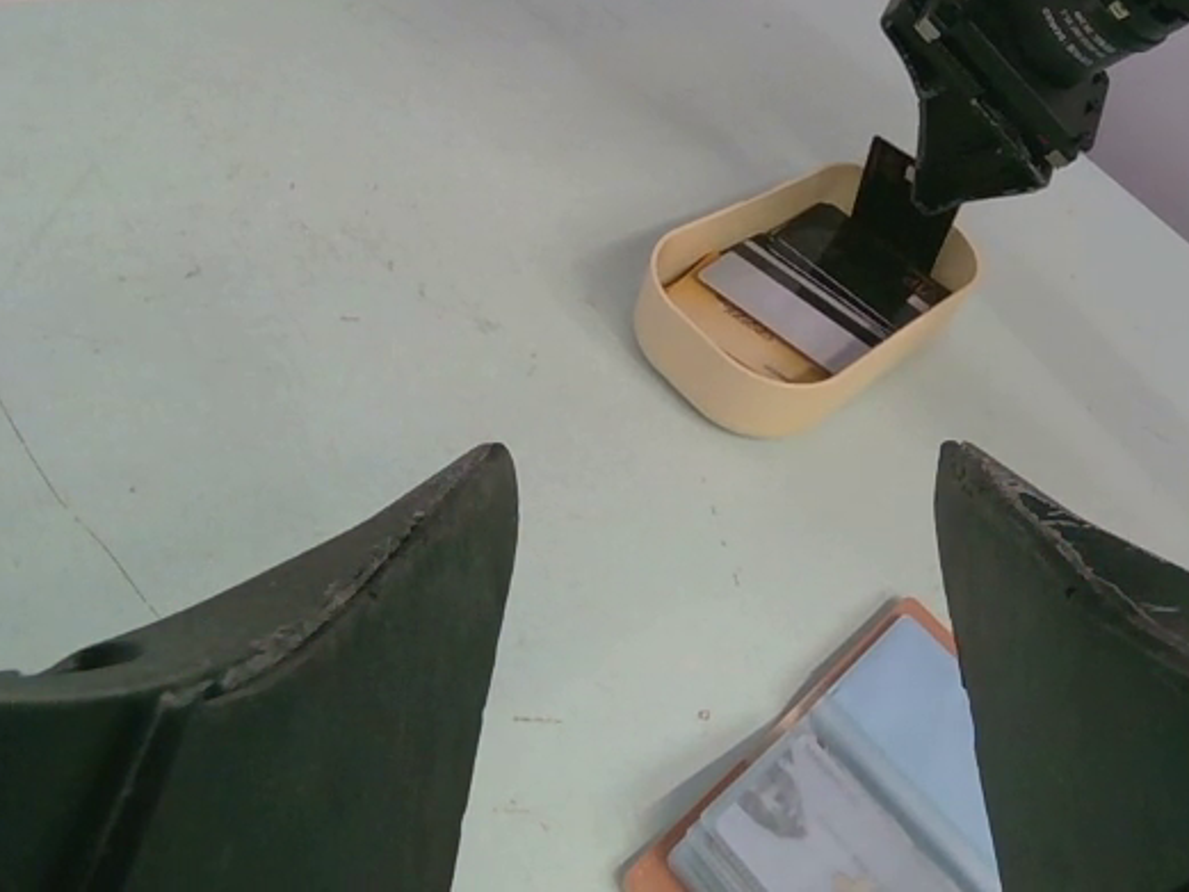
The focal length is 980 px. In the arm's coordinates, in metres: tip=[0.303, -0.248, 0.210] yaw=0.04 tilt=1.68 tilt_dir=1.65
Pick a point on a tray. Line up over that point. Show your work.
Tray: pixel (767, 395)
Going straight down, the gripper lands at: (509, 889)
Error right in the picture ≈ 0.071 m
Error up in the picture ≈ 0.182 m
Picture right, in the arm's axes = (cos(yaw), sin(yaw)) = (cos(0.04), sin(0.04)) = (0.999, 0.040)
Picture up, in the arm's axes = (-sin(yaw), cos(yaw)) = (-0.040, 0.999)
Move = error right * picture right + error up * picture up = 0.071 * (0.999, 0.040) + 0.182 * (-0.040, 0.999) = (0.064, 0.185) m
Target = tip + move = (0.303, -0.248) + (0.064, 0.185) = (0.367, -0.063) m
Length of the move = sqrt(0.064^2 + 0.185^2) = 0.196 m
Lined up before moving (within 0.02 m)? 0.196 >= 0.02, so no
